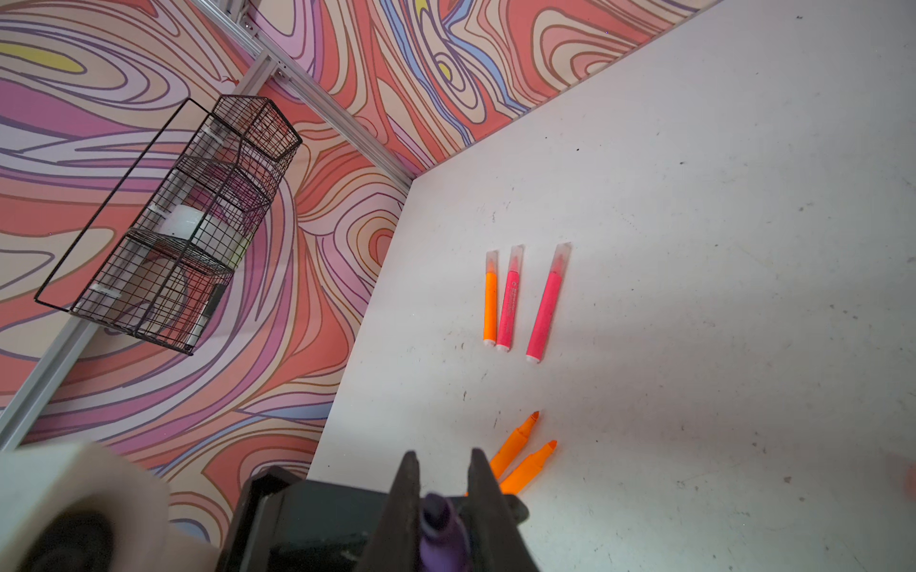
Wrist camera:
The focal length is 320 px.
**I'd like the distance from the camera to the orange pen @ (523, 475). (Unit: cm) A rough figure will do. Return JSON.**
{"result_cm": 30}

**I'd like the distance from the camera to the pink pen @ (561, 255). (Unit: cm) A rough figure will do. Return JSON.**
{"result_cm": 38}

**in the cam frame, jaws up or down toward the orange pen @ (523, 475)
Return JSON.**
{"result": "down"}

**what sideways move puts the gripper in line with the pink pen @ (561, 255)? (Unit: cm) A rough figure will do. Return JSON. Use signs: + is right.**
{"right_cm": 14}

